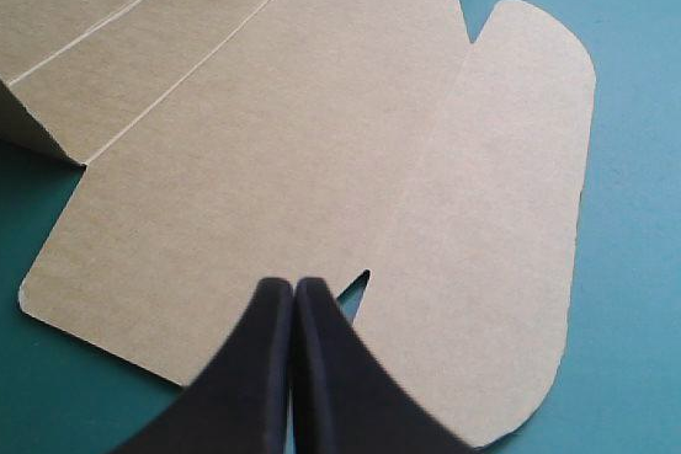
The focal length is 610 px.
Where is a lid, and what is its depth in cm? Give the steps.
Pixel: (264, 140)
Edges: (112, 144), (574, 240)
Span in the image = √((574 − 112)² + (240 − 144)²) = 472 px
Actual span ≈ 29.0 cm
Distance = focal length × actual span ÷ span in the image = 610 × 29.0 ÷ 472 = 37.5 cm
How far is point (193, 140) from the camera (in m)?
0.402
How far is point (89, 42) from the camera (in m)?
0.480
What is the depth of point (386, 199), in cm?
37.4
